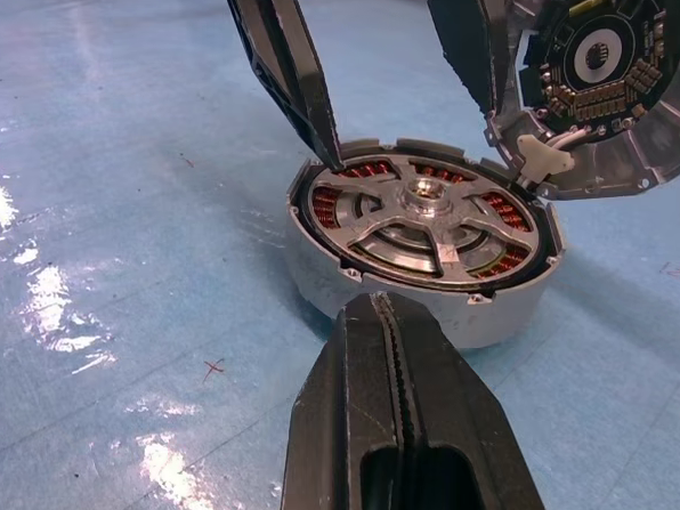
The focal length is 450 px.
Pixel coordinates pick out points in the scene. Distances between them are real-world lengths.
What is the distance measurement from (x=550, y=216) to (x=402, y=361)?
0.371ft

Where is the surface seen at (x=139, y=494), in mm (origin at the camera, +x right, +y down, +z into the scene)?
(-49, 59, 109)

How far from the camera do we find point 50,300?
0.15 m

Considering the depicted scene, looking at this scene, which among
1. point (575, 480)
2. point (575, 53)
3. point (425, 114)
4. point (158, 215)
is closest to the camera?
point (575, 480)

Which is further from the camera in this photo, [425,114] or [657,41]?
[425,114]

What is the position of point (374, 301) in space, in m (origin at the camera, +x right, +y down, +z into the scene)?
(0.007, 0.009, 0.090)

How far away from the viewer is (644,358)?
6.31 inches

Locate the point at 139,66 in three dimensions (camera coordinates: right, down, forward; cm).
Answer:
(-15.1, -14.2, 33.4)

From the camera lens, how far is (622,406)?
0.14 m

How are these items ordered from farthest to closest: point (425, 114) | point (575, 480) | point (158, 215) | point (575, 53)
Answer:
1. point (425, 114)
2. point (158, 215)
3. point (575, 53)
4. point (575, 480)

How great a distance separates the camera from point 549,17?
15.9 centimetres

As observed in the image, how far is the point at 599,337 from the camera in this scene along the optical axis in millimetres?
167

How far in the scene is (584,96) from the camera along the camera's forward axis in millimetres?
154

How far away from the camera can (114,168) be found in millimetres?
224

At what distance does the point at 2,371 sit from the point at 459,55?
178 mm

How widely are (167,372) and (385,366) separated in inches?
3.53

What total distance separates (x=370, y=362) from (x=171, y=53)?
37.4cm

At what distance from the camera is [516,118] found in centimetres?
17.6

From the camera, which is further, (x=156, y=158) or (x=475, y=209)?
(x=156, y=158)

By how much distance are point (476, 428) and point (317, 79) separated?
10.1cm

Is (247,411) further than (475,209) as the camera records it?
No

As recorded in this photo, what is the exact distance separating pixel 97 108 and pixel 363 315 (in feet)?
0.88

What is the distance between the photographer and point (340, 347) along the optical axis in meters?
0.07
